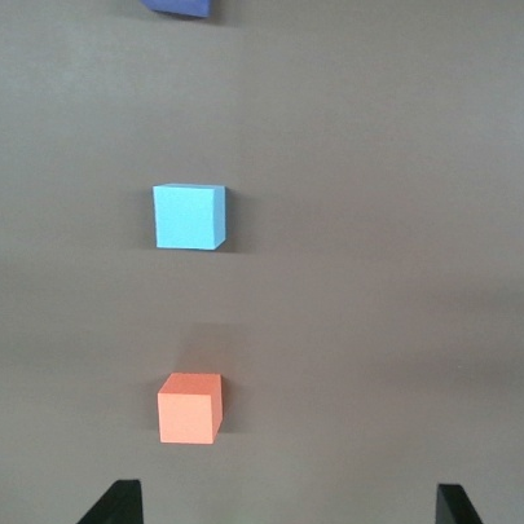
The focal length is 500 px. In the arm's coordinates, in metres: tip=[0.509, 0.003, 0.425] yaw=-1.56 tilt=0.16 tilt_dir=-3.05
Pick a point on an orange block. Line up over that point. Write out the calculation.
Orange block: at (188, 408)
Going straight down, the gripper lands at: (308, 261)
Gap right in the picture ≈ -0.139 m
Gap up in the picture ≈ -0.156 m
Picture right, in the arm's axes = (cos(yaw), sin(yaw)) = (cos(-1.56), sin(-1.56)) = (0.011, -1.000)
Picture up, in the arm's axes = (-sin(yaw), cos(yaw)) = (1.000, 0.011)
Move = gap right × picture right + gap up × picture up = -0.139 × (0.011, -1.000) + (-0.156) × (1.000, 0.011) = (-0.158, 0.137) m
New position = tip + move = (0.509, 0.003) + (-0.158, 0.137) = (0.351, 0.140) m
Distance to move = √((-0.158)² + 0.137²) = 0.209 m
Lined up already (within 0.02 m)? 0.209 ≥ 0.02, so no
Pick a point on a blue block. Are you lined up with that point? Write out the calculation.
Blue block: at (188, 218)
Going straight down, the gripper lands at: (308, 261)
Gap right in the picture ≈ -0.116 m
Gap up in the picture ≈ 0.058 m
Picture right, in the arm's axes = (cos(yaw), sin(yaw)) = (cos(-1.56), sin(-1.56)) = (0.011, -1.000)
Picture up, in the arm's axes = (-sin(yaw), cos(yaw)) = (1.000, 0.011)
Move = gap right × picture right + gap up × picture up = -0.116 × (0.011, -1.000) + 0.058 × (1.000, 0.011) = (0.057, 0.117) m
New position = tip + move = (0.509, 0.003) + (0.057, 0.117) = (0.566, 0.120) m
Distance to move = √(0.057² + 0.117²) = 0.130 m
Lined up (within 0.02 m)? 0.130 ≥ 0.02, so no
